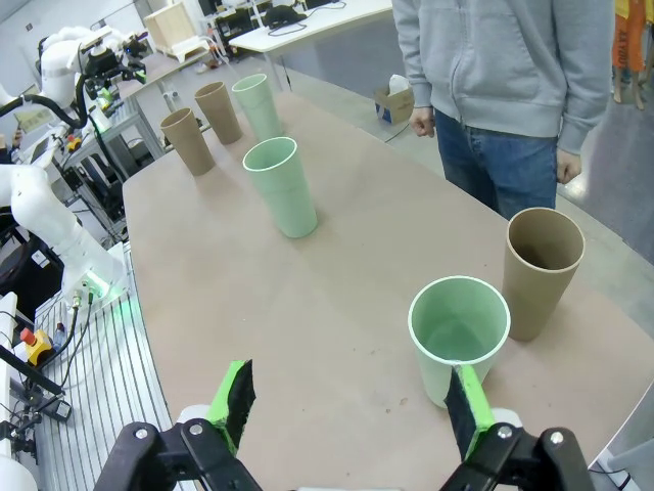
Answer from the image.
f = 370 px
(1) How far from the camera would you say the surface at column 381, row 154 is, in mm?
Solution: The camera is 748 mm from the surface at column 381, row 154.
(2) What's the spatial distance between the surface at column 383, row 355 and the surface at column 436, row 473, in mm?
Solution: approx 168 mm
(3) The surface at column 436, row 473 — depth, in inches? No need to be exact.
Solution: It's 14 in away.
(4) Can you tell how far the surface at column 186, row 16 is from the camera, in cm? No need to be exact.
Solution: About 192 cm.
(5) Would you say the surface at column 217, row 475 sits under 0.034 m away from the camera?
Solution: Nope
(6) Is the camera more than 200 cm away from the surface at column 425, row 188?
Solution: Nope
